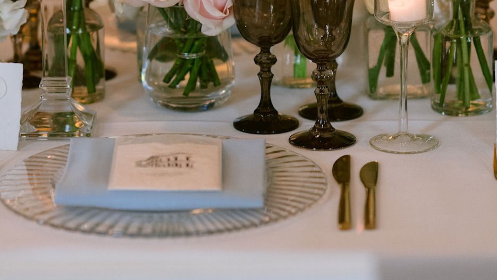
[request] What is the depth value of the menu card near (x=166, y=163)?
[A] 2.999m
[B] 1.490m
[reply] [B]
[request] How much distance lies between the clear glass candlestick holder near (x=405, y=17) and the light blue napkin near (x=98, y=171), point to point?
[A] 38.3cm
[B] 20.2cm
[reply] [A]
